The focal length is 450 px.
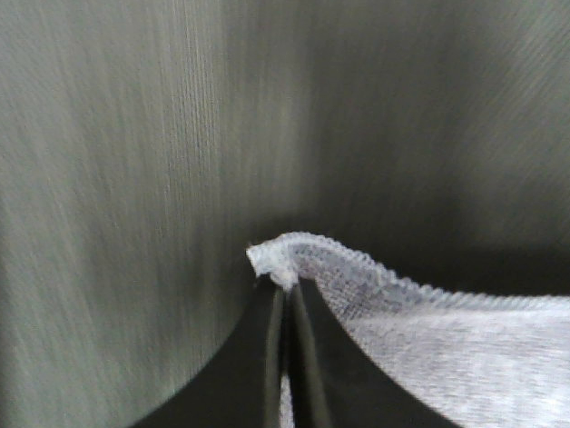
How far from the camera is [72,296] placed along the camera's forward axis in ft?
0.54

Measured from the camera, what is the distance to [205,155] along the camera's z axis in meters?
0.16

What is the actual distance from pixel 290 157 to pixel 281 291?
6.2cm

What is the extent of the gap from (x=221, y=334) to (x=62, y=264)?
63mm

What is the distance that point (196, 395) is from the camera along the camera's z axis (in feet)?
0.23

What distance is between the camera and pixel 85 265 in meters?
0.16

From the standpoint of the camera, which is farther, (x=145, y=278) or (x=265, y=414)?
(x=145, y=278)

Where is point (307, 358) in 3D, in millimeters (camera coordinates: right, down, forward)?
(4, 26, 83)

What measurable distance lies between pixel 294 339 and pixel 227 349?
1.9cm

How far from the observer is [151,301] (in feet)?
0.53

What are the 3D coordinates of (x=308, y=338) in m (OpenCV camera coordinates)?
(0.004, 0.024, 0.088)

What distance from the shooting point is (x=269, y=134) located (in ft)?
0.52

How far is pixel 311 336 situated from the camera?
0.289 ft

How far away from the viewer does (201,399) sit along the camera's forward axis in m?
0.07

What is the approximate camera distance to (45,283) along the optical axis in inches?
6.45

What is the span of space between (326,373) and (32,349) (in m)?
0.13

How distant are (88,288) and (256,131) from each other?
0.271 feet

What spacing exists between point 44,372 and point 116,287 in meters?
0.04

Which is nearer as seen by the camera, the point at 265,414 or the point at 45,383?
the point at 265,414

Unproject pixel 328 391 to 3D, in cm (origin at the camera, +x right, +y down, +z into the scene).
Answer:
(0.7, 2.7, 7.0)
